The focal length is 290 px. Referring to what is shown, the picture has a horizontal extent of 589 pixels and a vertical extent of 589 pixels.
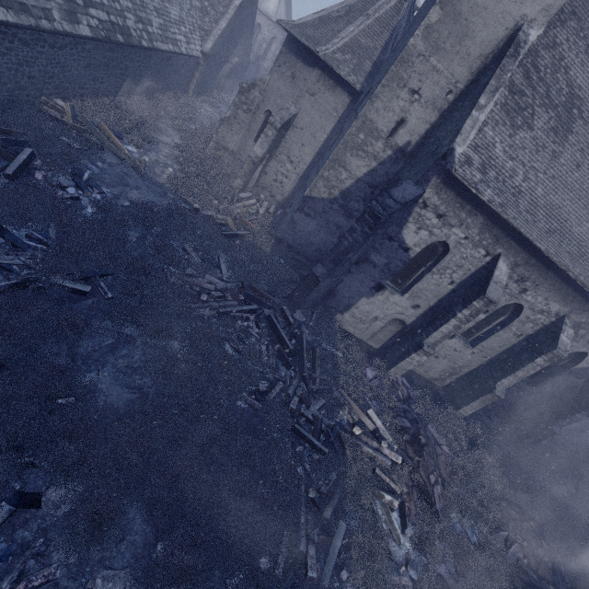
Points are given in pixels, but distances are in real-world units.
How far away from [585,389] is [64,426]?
1925 cm

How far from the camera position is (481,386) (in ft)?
43.1

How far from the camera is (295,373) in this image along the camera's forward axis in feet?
30.9

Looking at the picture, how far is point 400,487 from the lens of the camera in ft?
28.3

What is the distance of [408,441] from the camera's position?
32.5 feet

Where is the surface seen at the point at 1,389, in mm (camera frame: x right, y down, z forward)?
(-4914, 1597, 4938)

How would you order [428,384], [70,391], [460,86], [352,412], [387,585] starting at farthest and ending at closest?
[428,384] → [460,86] → [352,412] → [387,585] → [70,391]

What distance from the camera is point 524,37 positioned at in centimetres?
876

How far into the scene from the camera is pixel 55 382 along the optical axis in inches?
217

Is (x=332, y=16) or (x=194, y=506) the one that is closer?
(x=194, y=506)

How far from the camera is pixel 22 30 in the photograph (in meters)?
9.02

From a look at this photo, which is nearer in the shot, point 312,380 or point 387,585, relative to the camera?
point 387,585

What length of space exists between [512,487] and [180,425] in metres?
13.5

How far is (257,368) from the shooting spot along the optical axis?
28.1 ft

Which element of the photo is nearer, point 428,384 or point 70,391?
point 70,391

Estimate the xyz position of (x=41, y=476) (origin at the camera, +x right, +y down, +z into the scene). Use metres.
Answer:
(-4.16, 2.99, 4.84)

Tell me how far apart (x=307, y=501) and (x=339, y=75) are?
16050 millimetres

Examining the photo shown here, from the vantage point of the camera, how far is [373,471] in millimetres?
8484

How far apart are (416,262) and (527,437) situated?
11.0 meters

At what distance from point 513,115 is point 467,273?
5143 millimetres

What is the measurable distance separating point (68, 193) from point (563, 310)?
18104 mm

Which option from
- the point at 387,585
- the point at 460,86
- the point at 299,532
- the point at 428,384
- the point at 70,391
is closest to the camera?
the point at 70,391

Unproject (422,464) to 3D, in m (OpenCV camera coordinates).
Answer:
(4.09, 5.41, 9.38)
